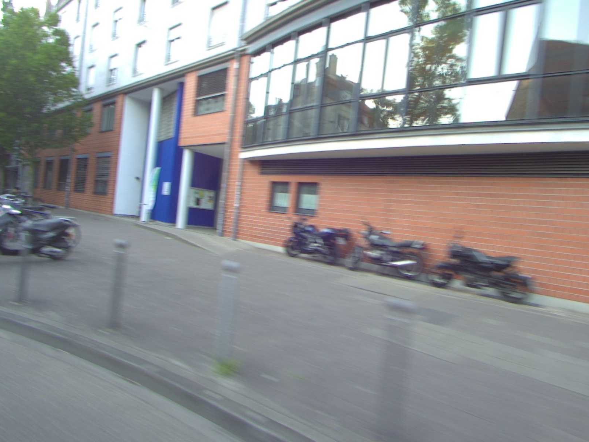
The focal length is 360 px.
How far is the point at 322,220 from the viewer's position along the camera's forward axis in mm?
11205

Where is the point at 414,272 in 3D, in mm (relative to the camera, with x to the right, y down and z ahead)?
(3049, 1250, 9022)

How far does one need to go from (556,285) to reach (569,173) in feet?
7.20

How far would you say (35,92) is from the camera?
18.4 metres

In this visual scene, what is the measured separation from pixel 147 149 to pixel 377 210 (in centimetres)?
1682

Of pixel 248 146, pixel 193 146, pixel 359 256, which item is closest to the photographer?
pixel 359 256

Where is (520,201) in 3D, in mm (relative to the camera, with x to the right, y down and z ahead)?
(4872, -410, 7548)

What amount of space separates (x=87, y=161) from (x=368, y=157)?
2439 cm

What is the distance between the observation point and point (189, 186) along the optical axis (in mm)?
17329

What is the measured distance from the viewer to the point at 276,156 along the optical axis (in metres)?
12.1

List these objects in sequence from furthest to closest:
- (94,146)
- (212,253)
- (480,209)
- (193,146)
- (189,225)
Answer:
(94,146)
(189,225)
(193,146)
(212,253)
(480,209)

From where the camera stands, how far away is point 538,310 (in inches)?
252

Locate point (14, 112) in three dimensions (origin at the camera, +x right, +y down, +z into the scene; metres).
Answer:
(-16.03, -5.96, 22.11)

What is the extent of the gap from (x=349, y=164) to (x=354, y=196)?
94cm

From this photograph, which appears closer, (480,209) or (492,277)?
(492,277)

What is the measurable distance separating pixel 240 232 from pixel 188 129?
5.96 meters

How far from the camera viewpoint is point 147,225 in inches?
663

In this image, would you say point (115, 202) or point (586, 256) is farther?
point (115, 202)

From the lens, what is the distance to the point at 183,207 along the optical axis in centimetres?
1721

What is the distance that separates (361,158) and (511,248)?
4.61 m

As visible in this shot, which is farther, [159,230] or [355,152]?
[159,230]

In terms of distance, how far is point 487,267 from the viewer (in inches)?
277

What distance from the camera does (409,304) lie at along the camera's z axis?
6182mm
